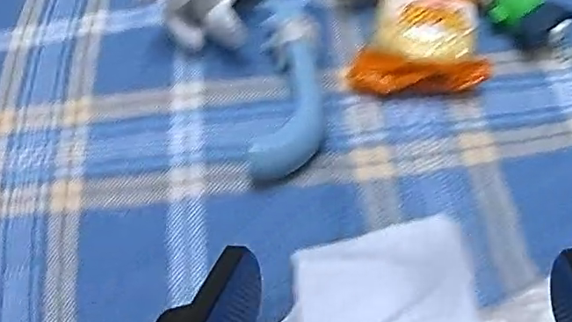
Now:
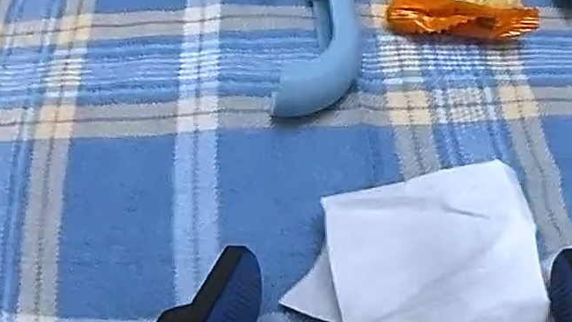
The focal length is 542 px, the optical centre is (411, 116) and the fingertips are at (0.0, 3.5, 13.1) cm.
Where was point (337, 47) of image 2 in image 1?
[302, 115]
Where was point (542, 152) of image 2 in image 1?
[501, 193]
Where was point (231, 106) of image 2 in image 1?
[215, 174]
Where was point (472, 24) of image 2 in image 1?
[427, 80]
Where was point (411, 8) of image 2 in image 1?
[371, 70]
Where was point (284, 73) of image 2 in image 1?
[256, 142]
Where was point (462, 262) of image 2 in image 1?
[407, 306]
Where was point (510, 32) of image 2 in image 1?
[464, 83]
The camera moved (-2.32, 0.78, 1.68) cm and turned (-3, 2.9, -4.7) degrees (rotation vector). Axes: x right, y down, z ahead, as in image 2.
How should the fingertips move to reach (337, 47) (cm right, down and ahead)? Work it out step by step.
Match in image 1: (302, 115)
Lens distortion: small
With the camera's turn undone = (302, 115) rotated by (3, -2.9, 4.7) degrees = (275, 76)
Shift in x = 275 - 337 = -62 px
Pixels from centre = 275 - 411 = -136 px
Depth = (focal length * move right - pixels from centre * move ahead) / shift = (542 * (-2.32) - (-136) * 1.68) / (-62) = (-1257.44 - (-228.48)) / (-62) = -1028.96 / (-62) = 16.6 cm
Right of the camera = (x - centre x) * depth / focal length = (337 - 411) * 16.6 / 542 = -2.3 cm
Down from the camera = (y - centre y) * depth / focal length = (47 - 116) * 16.6 / 542 = -2.1 cm
Offset = (right, down, depth) - fingertips = (-2.3, -2.1, 16.6) - (0.0, 3.5, 13.1) = (-2.3, -5.6, 3.5) cm
Is that point where the fingertips would close? no
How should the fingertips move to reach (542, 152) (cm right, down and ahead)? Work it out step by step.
Match in image 1: (501, 193)
Lens distortion: small
With the camera's turn undone = (501, 193) rotated by (3, -2.9, 4.7) degrees = (467, 170)
Shift in x = 467 - 542 = -75 px
Pixels from centre = 467 - 411 = 56 px
Depth = (focal length * move right - pixels from centre * move ahead) / shift = (542 * (-2.32) - 56 * 1.68) / (-75) = (-1257.44 - 94.08) / (-75) = -1351.52 / (-75) = 18.0 cm
Right of the camera = (x - centre x) * depth / focal length = (542 - 411) * 18.0 / 542 = 4.4 cm
Down from the camera = (y - centre y) * depth / focal length = (152 - 116) * 18.0 / 542 = 1.2 cm
Offset = (right, down, depth) - fingertips = (4.4, 1.2, 18.0) - (0.0, 3.5, 13.1) = (4.4, -2.3, 4.9) cm
Is that point where the fingertips would close? no
